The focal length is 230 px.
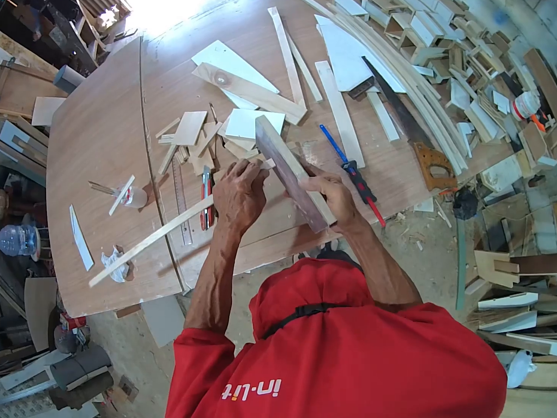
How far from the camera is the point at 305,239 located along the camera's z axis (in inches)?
22.97

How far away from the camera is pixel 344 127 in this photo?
1.935 feet

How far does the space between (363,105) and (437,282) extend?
1273 millimetres

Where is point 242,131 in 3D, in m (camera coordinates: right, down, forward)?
(-0.099, -0.214, 0.617)

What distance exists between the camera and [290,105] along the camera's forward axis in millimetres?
601

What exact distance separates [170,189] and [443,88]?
96.2cm

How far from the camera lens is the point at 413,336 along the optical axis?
209 millimetres

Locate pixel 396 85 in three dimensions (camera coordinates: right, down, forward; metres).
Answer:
(0.354, -0.371, 0.562)

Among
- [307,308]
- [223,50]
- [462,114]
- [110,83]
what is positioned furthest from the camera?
[110,83]

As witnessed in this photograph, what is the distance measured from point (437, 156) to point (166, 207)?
2.658 feet

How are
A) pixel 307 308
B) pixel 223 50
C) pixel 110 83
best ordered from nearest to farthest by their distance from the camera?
pixel 307 308 → pixel 223 50 → pixel 110 83

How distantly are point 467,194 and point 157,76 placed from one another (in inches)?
72.26

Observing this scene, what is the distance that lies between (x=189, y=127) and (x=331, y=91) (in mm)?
436

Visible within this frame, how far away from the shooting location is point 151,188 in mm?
653

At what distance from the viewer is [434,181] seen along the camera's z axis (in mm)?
522

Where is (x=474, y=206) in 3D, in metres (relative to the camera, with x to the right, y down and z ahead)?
(1.349, -0.022, 1.180)

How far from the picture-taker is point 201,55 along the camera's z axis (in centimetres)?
67.1

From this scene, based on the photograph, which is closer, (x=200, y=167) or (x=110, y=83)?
(x=200, y=167)

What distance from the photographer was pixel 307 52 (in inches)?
25.01

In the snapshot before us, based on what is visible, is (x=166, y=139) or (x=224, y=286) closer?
(x=224, y=286)

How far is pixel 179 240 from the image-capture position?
62.1cm

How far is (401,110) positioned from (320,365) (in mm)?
652

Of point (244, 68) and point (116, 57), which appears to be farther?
point (116, 57)
